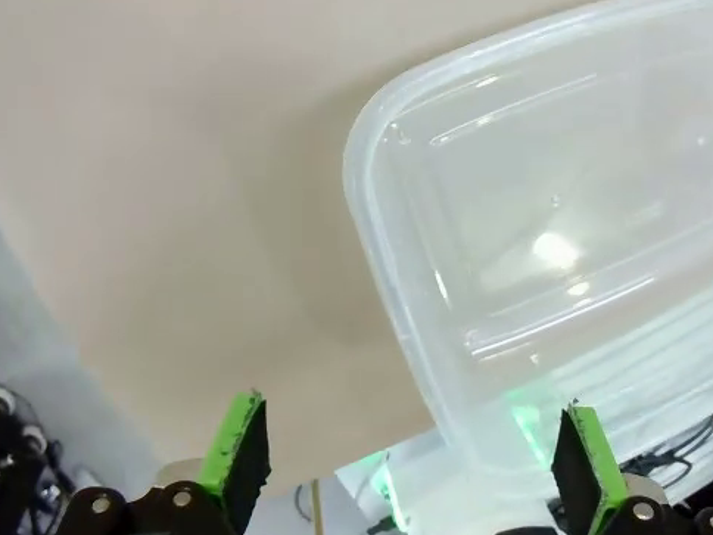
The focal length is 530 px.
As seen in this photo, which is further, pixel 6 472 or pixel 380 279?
pixel 6 472

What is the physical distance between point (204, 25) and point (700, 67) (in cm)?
28.9

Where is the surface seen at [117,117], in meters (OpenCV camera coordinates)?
(-0.124, -0.078, 0.251)

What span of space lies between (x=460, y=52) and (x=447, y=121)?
3.7 cm

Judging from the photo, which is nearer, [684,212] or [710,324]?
[684,212]

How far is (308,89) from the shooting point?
10.11 inches

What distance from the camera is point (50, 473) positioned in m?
1.394

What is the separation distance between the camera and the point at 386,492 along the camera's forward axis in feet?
1.608

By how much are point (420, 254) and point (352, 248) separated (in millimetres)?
38

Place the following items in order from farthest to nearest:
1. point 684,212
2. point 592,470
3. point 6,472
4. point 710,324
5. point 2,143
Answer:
point 6,472, point 710,324, point 684,212, point 2,143, point 592,470

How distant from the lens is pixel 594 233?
0.303m

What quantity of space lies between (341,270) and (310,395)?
0.282 feet

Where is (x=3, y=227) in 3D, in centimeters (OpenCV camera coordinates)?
(-20.5, -2.4, 26.3)

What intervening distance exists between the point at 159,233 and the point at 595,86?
254 mm

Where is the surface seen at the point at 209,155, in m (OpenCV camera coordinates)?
(-0.076, -0.058, 0.264)

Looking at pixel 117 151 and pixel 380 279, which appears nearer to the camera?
pixel 117 151

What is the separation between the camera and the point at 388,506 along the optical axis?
48.4 centimetres

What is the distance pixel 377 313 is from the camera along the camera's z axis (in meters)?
0.308

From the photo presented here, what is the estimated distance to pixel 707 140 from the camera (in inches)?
11.26

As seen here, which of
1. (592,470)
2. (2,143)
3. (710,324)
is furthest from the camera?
(710,324)

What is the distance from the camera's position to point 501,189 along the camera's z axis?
28.7 centimetres

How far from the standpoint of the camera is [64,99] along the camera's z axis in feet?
0.797

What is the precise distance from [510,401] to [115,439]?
1.421m
